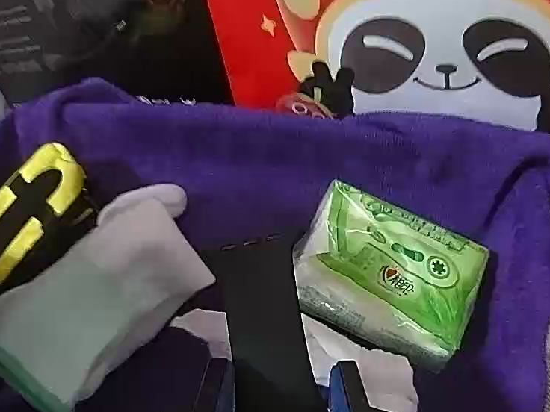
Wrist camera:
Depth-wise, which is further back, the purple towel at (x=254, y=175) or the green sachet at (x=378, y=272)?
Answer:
the purple towel
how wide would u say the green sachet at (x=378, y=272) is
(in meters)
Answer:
0.072m
